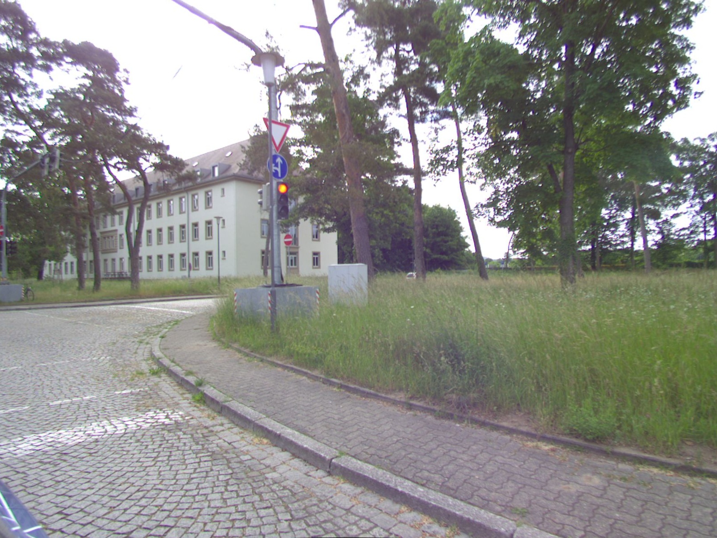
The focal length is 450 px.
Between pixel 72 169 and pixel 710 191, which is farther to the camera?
pixel 710 191

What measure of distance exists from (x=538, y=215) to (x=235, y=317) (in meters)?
15.2

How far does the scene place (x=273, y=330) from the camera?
8.24 meters

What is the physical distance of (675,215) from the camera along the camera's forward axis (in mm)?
80372

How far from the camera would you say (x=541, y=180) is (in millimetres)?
19736

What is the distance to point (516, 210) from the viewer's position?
18.3 metres

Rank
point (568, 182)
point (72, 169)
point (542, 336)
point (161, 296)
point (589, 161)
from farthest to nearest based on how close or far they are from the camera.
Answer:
point (161, 296) → point (72, 169) → point (589, 161) → point (568, 182) → point (542, 336)

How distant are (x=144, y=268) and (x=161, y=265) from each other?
165 inches

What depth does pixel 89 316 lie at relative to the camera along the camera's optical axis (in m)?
17.7

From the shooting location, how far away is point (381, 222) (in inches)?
1117

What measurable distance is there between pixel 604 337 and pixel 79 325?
15.0 meters

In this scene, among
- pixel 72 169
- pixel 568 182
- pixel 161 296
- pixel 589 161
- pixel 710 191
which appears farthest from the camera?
pixel 710 191

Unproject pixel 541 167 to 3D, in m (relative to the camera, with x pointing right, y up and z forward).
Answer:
(7.27, 3.95, 17.94)

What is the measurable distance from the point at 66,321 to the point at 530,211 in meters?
18.3

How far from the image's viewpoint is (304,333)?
7609 millimetres

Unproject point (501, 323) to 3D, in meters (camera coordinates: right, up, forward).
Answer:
(1.80, -0.67, 5.70)

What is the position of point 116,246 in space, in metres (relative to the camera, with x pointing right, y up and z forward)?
(-37.10, 3.34, 67.87)

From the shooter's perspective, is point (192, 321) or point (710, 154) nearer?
point (192, 321)

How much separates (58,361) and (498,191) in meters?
16.3

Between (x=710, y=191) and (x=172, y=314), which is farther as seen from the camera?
(x=710, y=191)

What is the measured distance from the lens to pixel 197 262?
177 ft

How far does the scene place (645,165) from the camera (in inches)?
652

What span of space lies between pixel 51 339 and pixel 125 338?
5.62 ft
